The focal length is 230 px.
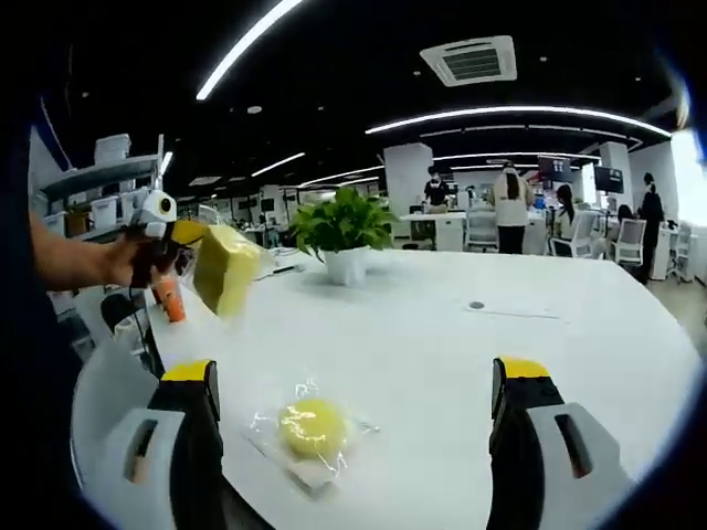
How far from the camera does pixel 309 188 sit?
18.918ft

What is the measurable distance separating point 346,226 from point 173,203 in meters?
0.48

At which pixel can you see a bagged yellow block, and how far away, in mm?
(225,268), 212 mm

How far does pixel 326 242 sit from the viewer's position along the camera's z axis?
767 mm

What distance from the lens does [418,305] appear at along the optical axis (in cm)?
59.3

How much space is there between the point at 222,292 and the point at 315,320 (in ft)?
1.26

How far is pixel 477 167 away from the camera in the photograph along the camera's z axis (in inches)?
208.77

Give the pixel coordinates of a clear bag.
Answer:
[310,428]

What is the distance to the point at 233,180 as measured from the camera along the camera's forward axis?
5398mm

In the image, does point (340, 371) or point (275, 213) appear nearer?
point (340, 371)

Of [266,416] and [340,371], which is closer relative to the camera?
[266,416]

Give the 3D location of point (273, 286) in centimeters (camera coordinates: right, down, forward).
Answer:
(-32.8, 10.3, 89.3)

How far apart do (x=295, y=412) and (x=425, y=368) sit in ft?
0.73

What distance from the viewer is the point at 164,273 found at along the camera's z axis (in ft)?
0.88

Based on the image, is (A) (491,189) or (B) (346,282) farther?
(A) (491,189)

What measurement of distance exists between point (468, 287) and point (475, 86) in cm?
335.3

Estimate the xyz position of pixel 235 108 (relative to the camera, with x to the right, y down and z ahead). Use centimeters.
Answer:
(-177.7, -227.0, 259.3)

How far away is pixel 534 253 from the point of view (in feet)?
7.66

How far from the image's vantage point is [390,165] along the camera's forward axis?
17.764ft
